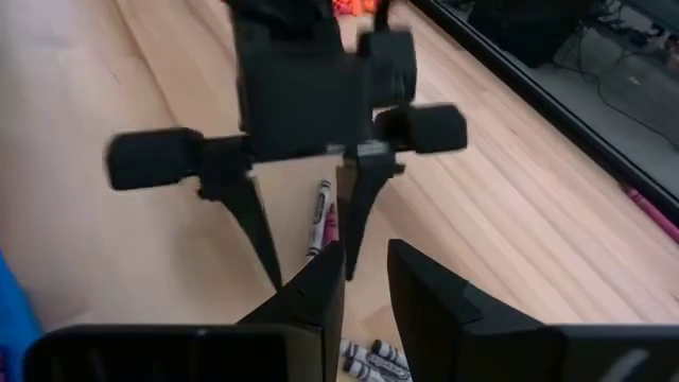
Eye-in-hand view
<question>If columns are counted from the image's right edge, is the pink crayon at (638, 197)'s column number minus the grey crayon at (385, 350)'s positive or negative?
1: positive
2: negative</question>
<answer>2</answer>
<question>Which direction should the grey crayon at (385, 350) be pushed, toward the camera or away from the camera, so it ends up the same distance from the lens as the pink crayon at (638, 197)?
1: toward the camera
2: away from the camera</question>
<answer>2</answer>
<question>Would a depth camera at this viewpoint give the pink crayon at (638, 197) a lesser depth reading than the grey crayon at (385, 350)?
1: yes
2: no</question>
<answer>2</answer>
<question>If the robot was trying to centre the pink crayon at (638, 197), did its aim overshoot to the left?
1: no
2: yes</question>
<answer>2</answer>
